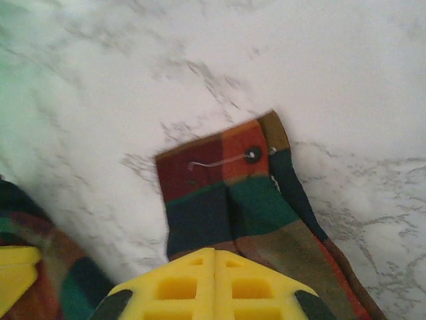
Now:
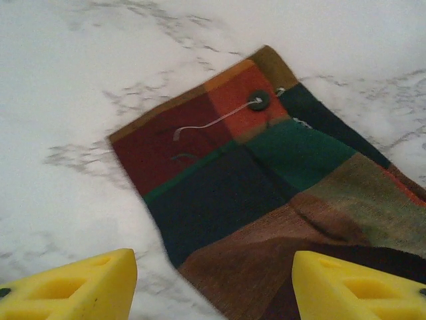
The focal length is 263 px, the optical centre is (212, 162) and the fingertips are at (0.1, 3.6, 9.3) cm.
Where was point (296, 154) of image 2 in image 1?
[258, 206]
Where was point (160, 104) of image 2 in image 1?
[191, 141]
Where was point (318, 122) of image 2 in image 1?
[287, 185]
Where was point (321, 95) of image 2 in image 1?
[310, 161]
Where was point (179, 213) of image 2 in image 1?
[180, 221]
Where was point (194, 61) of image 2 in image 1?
[221, 113]
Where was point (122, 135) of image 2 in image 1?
[164, 156]
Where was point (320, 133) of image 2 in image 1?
[279, 195]
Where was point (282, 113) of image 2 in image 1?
[264, 170]
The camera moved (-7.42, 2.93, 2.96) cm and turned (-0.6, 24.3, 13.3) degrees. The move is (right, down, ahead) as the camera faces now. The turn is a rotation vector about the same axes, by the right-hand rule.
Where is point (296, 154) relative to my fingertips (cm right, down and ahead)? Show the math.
Same point in image 1: (258, 206)
Lens distortion: small
With the camera's turn undone = (258, 206) rotated by (0.6, -24.3, -13.3) degrees = (154, 205)
Parallax in x = 154 - 296 = -142 px
Pixels from centre = 154 - 212 = -58 px
Depth = (focal length * move right - pixels from centre * move ahead) / parallax = (263 * (-7.42) - (-58) * 2.96) / (-142) = (-1951.46 - (-171.68)) / (-142) = -1779.78 / (-142) = 12.5 cm
Right of the camera = (x - centre x) * depth / focal length = (296 - 212) * 12.5 / 263 = 4.0 cm
Down from the camera = (y - centre y) * depth / focal length = (154 - 162) * 12.5 / 263 = -0.4 cm
Offset = (right, down, depth) - fingertips = (4.0, -0.4, 12.5) - (0.1, 3.6, 9.3) = (3.9, -4.0, 3.2) cm
Between the fingers? no
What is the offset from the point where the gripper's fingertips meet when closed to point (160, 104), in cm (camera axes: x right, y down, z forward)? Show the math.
Same point in image 1: (191, 141)
Lens distortion: small
With the camera's turn undone = (191, 141) rotated by (0.6, -24.3, -13.3) degrees = (62, 156)
Parallax in x = 62 - 160 = -98 px
Pixels from centre = 62 - 212 = -150 px
Depth = (focal length * move right - pixels from centre * move ahead) / parallax = (263 * (-7.42) - (-150) * 2.96) / (-98) = (-1951.46 - (-444)) / (-98) = -1507.46 / (-98) = 15.4 cm
Right of the camera = (x - centre x) * depth / focal length = (160 - 212) * 15.4 / 263 = -3.0 cm
Down from the camera = (y - centre y) * depth / focal length = (104 - 162) * 15.4 / 263 = -3.4 cm
Offset = (right, down, depth) - fingertips = (-3.0, -3.4, 15.4) - (0.1, 3.6, 9.3) = (-3.1, -7.0, 6.1) cm
Between the fingers? no
